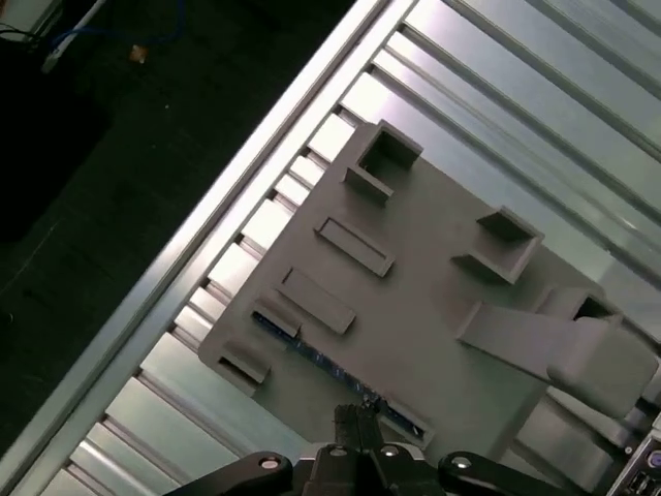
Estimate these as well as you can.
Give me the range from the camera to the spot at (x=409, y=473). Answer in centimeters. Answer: 10.3 cm
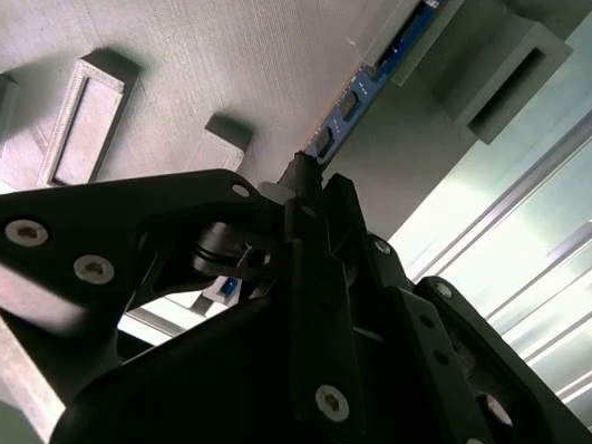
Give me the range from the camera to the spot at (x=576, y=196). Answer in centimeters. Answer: 18.6 cm
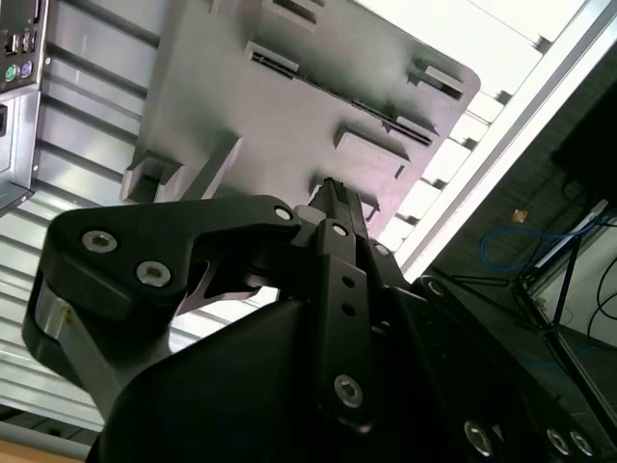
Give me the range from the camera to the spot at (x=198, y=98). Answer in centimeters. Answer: 28.2 cm
